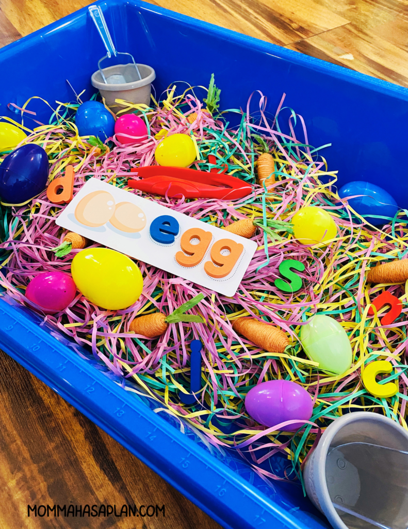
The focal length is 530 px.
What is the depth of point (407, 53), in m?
0.715
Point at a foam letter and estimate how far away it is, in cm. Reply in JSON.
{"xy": [193, 373], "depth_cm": 48.5}
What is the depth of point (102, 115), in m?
0.639
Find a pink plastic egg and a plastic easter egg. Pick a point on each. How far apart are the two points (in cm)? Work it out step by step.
Pink plastic egg: pixel (279, 404), depth: about 44.2 cm
Plastic easter egg: pixel (107, 278), depth: about 48.0 cm
Difference across the image: about 18.4 cm
Depth difference = 48.0 - 44.2 = 3.8 cm
Straight-line distance = sqrt(difference across the image^2 + depth difference^2) = sqrt(18.4^2 + 3.8^2) = 18.8 cm
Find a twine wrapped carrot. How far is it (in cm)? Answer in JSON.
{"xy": [164, 321], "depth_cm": 48.8}
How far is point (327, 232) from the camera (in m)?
0.540
